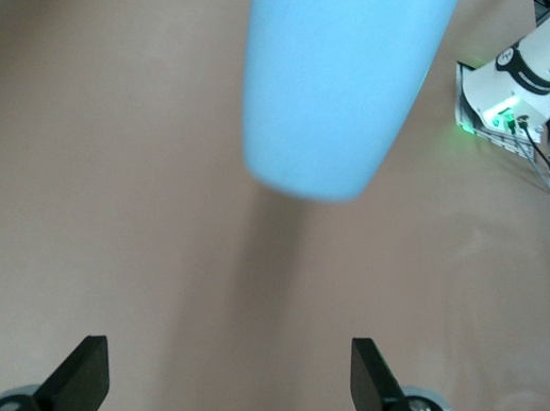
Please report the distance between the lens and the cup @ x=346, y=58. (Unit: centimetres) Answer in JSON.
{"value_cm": 20.0}
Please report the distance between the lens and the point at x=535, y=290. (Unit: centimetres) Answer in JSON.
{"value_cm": 82.7}
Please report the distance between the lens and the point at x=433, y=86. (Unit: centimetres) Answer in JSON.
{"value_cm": 94.8}
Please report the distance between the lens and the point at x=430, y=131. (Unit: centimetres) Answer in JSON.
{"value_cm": 88.9}
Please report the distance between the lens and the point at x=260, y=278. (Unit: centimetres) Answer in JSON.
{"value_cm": 63.1}
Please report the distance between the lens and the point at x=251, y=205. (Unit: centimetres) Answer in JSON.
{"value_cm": 66.9}
